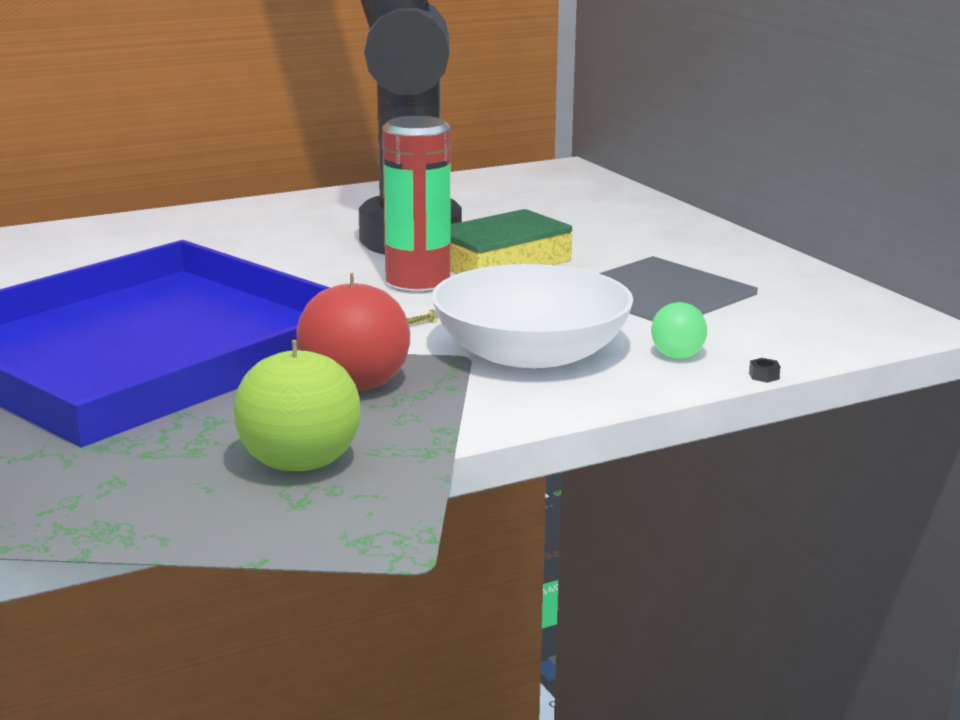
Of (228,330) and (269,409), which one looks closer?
(269,409)

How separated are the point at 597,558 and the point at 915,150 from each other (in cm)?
72.6

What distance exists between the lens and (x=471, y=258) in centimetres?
114.4

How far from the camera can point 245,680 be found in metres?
1.681

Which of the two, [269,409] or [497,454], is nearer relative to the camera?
[269,409]

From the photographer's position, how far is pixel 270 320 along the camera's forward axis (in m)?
1.053

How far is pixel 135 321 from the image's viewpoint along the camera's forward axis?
3.442 ft

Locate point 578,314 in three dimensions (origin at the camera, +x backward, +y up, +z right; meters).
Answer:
(-1.035, 0.034, 0.073)

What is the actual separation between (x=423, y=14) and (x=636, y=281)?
0.278 metres

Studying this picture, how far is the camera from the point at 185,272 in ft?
3.792

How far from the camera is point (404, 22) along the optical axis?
1.138 metres

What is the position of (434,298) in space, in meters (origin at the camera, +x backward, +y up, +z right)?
(-0.983, 0.043, -0.032)

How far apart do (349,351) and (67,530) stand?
0.720ft

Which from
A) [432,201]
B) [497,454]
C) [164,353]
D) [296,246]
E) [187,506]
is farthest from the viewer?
[296,246]

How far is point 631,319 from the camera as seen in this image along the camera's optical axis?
1.071 m

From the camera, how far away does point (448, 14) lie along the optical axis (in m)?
1.506

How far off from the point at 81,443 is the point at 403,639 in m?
0.976
